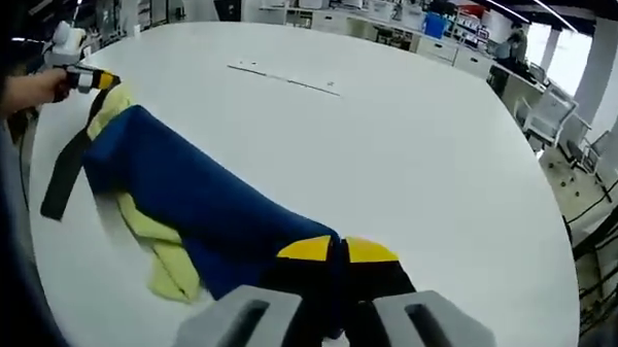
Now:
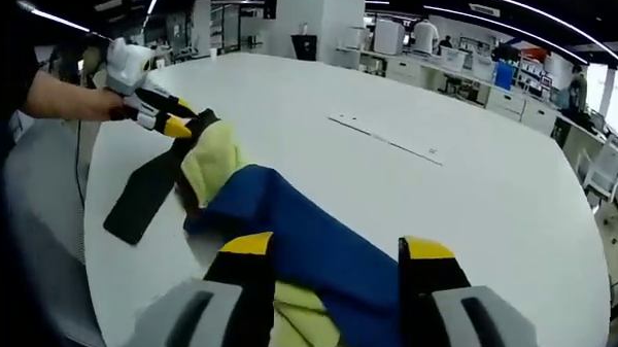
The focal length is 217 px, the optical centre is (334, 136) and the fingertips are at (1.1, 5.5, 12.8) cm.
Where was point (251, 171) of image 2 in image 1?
[123, 113]
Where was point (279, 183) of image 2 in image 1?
[143, 119]
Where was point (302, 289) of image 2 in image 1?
[165, 225]
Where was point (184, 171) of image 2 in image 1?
[90, 134]
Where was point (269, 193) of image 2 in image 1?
[130, 130]
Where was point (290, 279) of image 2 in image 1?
[154, 215]
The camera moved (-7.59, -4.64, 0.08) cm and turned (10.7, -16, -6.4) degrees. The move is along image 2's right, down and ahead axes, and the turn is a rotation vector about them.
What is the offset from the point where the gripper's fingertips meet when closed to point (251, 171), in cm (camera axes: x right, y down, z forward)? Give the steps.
Same point in image 1: (123, 113)
Lens distortion: too large to triangulate
Depth ~ 19.7 cm
Right of the camera ~ -7.9 cm
Down from the camera ~ 3.4 cm
Offset = (right, down, depth) - fingertips = (-7.9, 3.4, 19.7) - (1.1, 5.5, 12.8) = (-9.0, -2.1, 6.9) cm
Between the fingers? no
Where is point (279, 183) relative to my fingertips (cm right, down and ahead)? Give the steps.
Same point in image 1: (143, 119)
Lens distortion: too large to triangulate
Depth ~ 19.8 cm
Right of the camera ~ -5.2 cm
Down from the camera ~ 4.5 cm
Offset = (right, down, depth) - fingertips = (-5.2, 4.5, 19.8) - (1.1, 5.5, 12.8) = (-6.3, -1.0, 7.0) cm
Between the fingers? no
